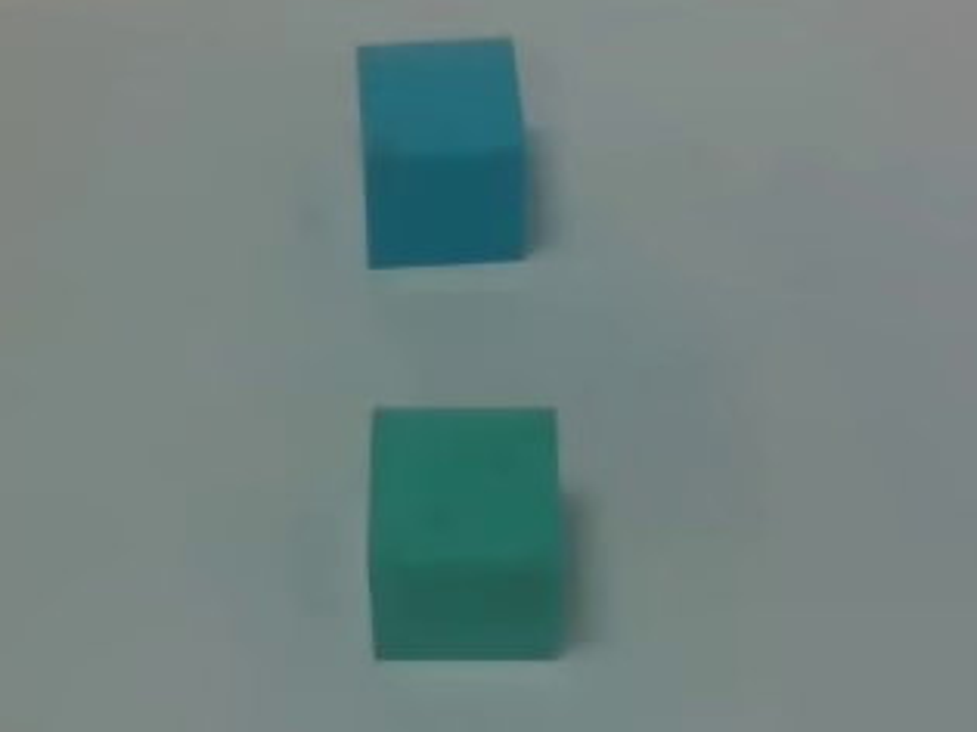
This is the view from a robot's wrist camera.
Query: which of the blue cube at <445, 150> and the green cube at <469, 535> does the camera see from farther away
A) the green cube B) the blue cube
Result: B) the blue cube
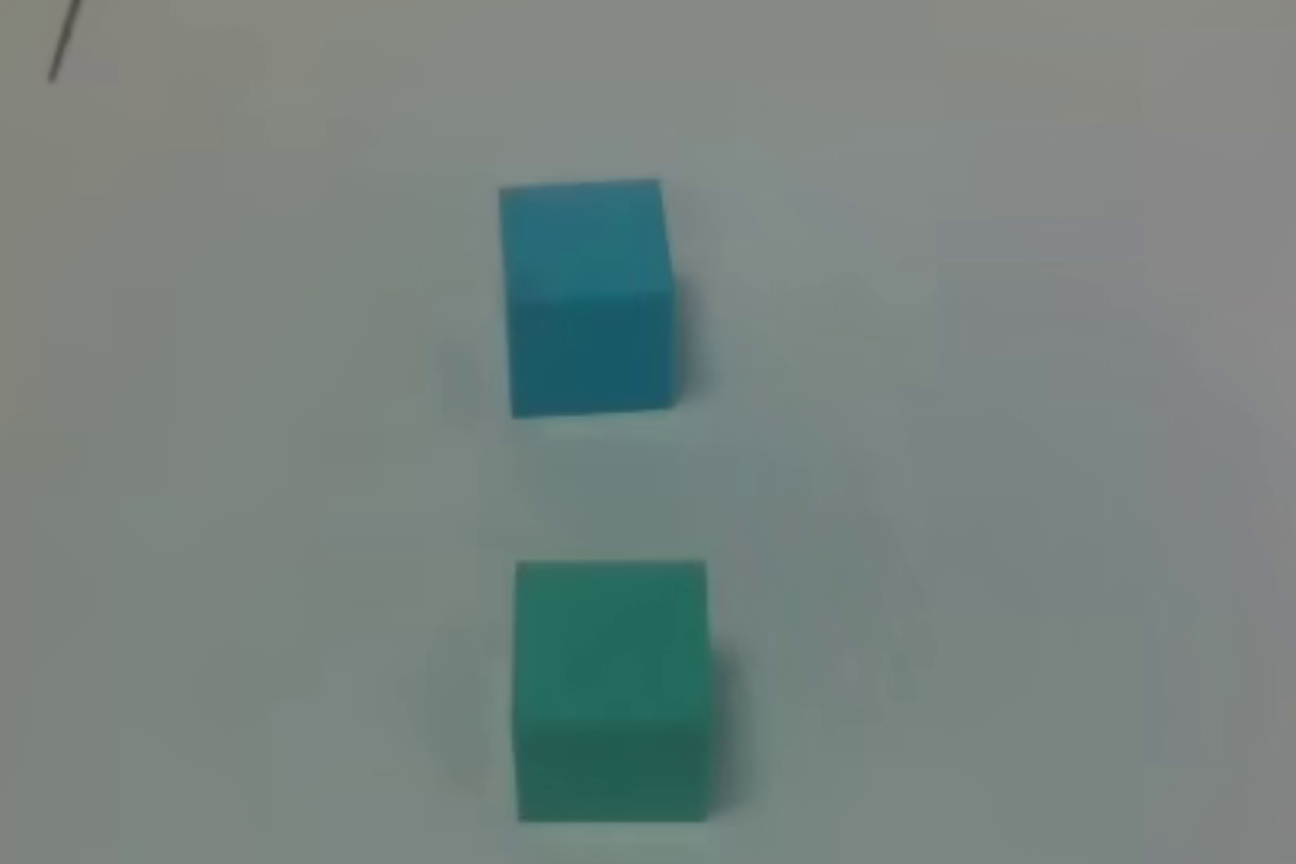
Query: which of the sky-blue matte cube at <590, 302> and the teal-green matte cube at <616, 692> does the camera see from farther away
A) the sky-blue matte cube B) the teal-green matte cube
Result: A) the sky-blue matte cube
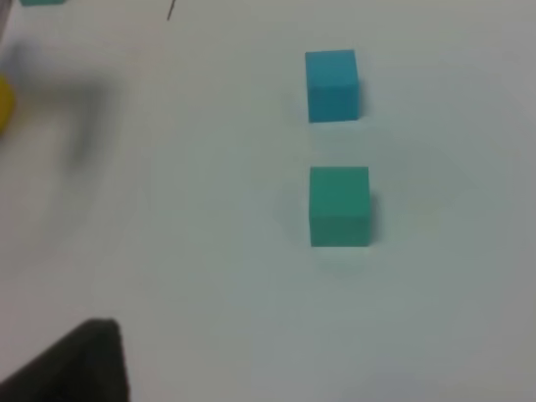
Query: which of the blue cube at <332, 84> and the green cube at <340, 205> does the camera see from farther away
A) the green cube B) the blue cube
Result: B) the blue cube
